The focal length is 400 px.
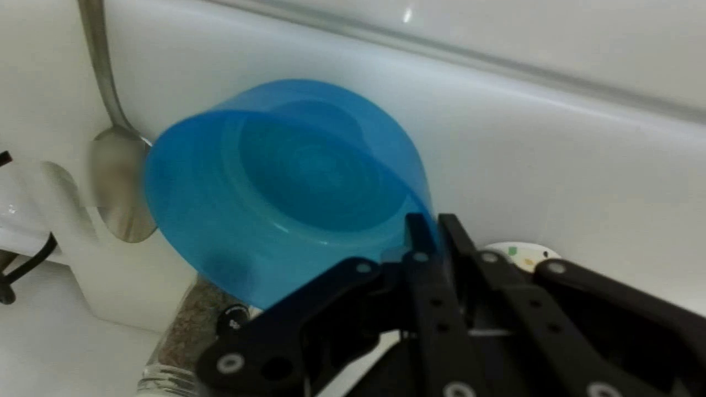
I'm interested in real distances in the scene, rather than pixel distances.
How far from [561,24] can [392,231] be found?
11.5cm

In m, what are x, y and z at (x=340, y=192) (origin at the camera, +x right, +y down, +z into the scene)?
(-0.008, -0.004, 0.205)

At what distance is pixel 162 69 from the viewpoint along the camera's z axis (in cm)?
17.9

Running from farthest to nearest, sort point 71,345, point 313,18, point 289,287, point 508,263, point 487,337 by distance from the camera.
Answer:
point 71,345 → point 289,287 → point 313,18 → point 508,263 → point 487,337

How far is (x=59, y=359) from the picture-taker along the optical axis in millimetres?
347

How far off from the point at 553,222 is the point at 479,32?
0.355 ft

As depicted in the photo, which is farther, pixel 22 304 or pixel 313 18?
pixel 22 304

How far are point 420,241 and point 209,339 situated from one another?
0.15m

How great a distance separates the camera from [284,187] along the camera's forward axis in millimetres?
208

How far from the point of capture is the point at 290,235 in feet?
0.72

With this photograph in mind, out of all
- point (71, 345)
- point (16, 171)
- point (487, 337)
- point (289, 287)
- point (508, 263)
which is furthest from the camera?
point (71, 345)

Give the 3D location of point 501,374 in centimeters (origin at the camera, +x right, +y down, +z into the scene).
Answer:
(3.0, 3.6, 8.4)

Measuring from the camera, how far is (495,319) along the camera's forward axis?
0.11 metres

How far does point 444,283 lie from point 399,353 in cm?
2.6

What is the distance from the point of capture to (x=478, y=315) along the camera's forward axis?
0.414 ft

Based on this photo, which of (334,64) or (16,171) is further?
(16,171)

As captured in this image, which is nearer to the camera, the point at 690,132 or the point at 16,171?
the point at 690,132

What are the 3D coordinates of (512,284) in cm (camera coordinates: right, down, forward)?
(4.2, 2.2, 10.8)

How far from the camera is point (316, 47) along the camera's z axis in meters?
0.16

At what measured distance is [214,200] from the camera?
0.20 metres

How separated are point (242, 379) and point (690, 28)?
18.3cm

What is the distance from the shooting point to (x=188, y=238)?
0.20 m

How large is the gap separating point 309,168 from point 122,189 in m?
0.10
